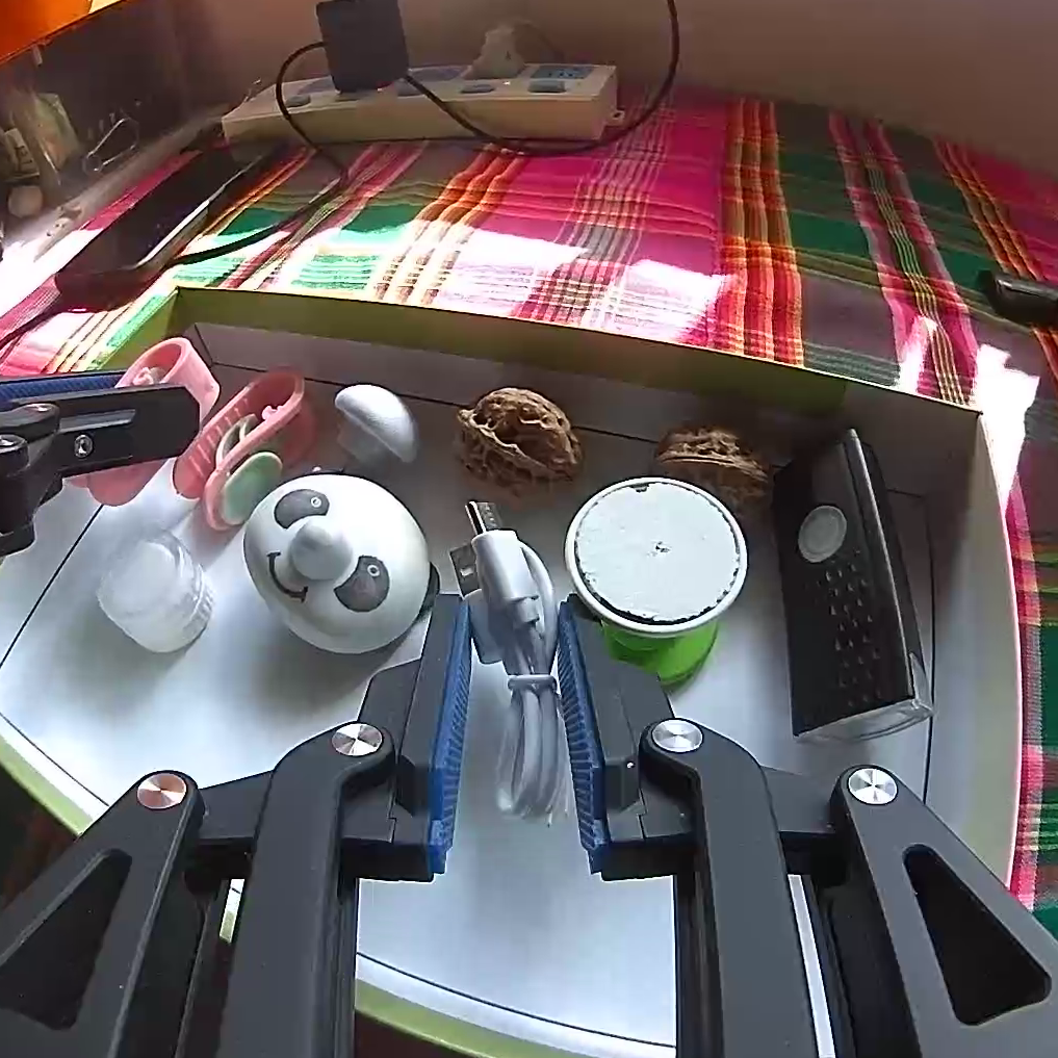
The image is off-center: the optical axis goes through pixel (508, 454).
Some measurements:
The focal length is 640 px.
xyz of the white round smiley gadget relative to the camera, in inches, axes x right, y down, z forward.
(-1.4, 0.8, 5.2)
